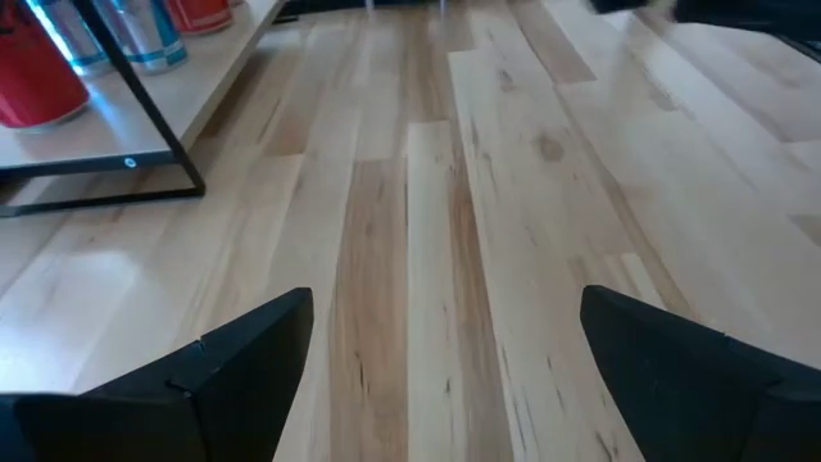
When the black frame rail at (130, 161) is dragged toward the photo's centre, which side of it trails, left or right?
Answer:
left
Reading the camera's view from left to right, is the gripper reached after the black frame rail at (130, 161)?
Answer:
yes
